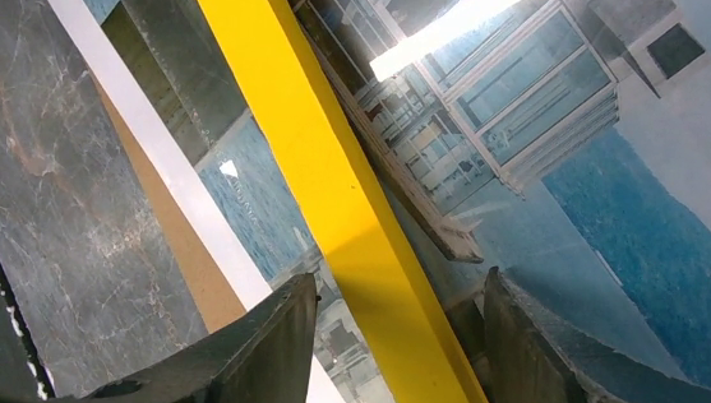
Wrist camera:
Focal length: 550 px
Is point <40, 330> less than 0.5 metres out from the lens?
yes
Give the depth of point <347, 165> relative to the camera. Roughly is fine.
0.14 metres
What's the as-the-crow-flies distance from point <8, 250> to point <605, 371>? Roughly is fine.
0.28 metres
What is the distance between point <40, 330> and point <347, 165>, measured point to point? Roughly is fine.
0.20 metres
